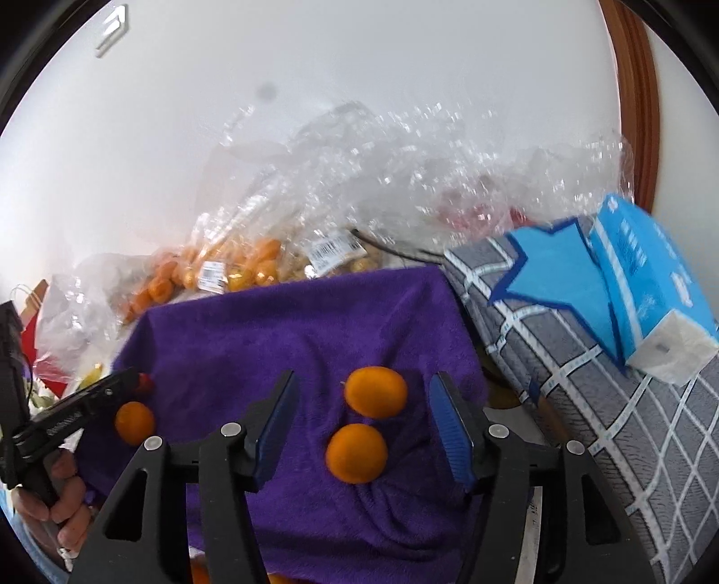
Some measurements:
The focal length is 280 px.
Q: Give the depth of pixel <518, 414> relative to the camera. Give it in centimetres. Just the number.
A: 14.6
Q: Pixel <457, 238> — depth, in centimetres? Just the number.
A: 24.2
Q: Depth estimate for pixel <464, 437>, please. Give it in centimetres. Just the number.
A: 7.2
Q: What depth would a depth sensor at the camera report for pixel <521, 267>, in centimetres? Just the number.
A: 17.5
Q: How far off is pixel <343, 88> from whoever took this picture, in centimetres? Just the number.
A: 25.7
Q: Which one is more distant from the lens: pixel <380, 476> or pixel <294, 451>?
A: pixel <294, 451>
